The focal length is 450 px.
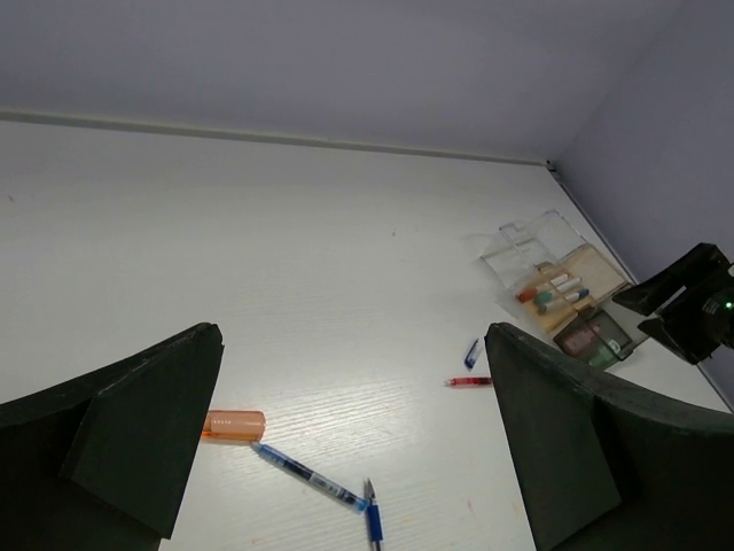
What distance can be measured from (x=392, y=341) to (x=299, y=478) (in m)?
0.192

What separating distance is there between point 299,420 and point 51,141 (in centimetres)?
46.2

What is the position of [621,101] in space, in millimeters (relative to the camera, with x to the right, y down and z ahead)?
(491, -354, 870)

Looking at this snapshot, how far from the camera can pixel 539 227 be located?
2.493 ft

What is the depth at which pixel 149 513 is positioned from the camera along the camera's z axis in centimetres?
10.3

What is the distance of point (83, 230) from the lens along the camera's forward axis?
486mm

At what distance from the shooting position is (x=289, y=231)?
58.9cm

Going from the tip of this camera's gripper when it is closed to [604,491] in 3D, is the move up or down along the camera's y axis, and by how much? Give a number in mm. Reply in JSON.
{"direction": "down", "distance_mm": 20}

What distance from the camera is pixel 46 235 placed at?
46.8cm

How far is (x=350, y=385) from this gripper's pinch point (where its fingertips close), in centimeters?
34.6

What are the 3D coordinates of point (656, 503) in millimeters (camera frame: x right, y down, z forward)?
(41, 32, 63)

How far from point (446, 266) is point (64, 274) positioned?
46.6 cm

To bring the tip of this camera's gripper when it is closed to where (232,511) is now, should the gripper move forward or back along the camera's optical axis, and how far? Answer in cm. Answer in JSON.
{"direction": "forward", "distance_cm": 22.2}

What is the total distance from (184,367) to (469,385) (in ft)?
1.502

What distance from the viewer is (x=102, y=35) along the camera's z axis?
544mm

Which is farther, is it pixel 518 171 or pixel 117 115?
pixel 518 171

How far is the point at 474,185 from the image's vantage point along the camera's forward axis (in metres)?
0.814

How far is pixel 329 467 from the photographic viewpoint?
42.1cm

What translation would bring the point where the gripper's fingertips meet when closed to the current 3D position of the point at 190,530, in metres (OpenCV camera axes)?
(-0.136, 0.181, 0.203)

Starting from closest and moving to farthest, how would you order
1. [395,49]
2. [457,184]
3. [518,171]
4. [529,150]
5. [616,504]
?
[616,504] < [395,49] < [457,184] < [518,171] < [529,150]

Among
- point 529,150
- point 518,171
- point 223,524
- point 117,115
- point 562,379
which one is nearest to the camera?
point 562,379

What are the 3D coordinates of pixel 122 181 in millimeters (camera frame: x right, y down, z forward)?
(-304, -123, 545)

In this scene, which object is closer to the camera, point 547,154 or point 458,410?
point 458,410

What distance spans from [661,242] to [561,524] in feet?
2.887

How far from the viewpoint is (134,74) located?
0.593 meters

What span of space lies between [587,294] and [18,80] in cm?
84.8

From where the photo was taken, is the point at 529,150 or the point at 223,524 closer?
the point at 223,524
